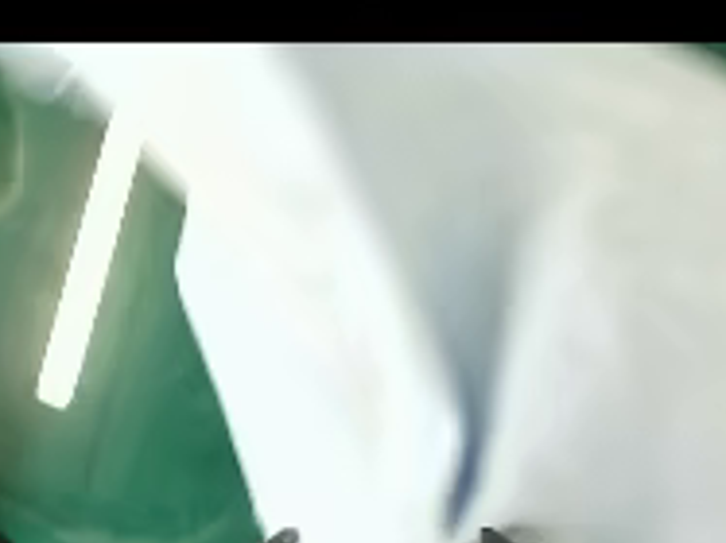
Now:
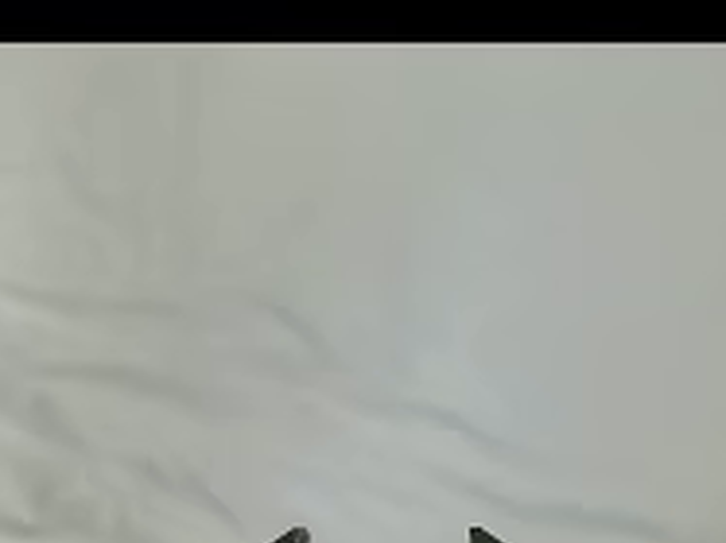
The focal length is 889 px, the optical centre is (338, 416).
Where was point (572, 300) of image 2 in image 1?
out of view
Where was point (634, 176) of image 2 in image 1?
out of view
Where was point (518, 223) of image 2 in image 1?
out of view
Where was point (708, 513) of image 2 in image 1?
out of view
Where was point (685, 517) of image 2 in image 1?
out of view
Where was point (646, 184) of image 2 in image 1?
out of view
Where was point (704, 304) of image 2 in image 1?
out of view
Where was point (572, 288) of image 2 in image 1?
out of view
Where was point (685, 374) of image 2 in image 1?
out of view
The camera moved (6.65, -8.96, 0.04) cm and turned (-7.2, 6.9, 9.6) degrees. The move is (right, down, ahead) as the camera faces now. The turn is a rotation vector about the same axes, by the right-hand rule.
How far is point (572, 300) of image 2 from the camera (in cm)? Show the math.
In image 1: out of view, so can't triangulate
Depth: about 32.2 cm
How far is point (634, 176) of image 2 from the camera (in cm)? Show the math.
In image 1: out of view, so can't triangulate
Depth: about 30.8 cm
